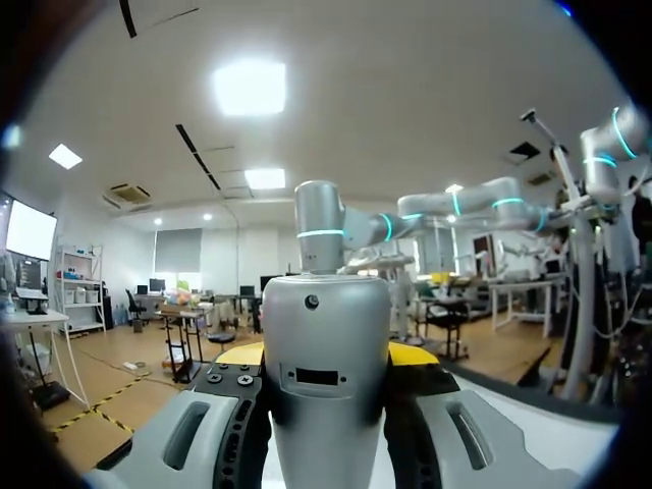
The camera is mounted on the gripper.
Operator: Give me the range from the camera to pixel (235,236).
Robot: 4.76 metres
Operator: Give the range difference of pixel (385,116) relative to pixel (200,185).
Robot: -1.08 metres
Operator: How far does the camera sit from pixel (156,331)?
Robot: 3.12 metres
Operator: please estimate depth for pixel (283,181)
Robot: 3.32 metres
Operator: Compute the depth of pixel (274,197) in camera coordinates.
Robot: 3.90 metres
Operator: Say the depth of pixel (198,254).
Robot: 4.46 metres
